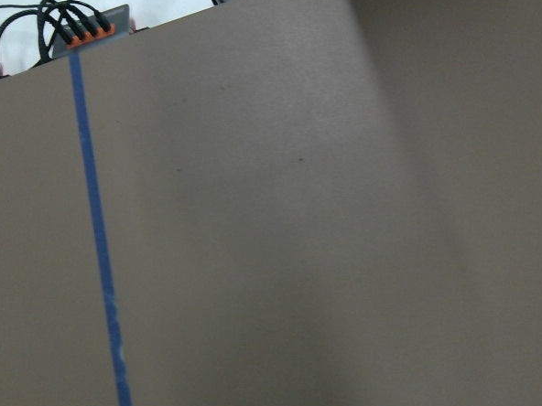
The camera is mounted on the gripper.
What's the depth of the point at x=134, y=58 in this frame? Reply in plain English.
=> Looks like 15.0 in.
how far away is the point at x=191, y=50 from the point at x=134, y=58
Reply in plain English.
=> I'd say 2.1 in.
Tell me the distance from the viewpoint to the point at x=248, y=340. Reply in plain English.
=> Somewhere near 12.5 in.
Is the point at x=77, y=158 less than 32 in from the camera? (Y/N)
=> Y.
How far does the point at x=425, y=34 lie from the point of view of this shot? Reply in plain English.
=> Roughly 13.5 in.
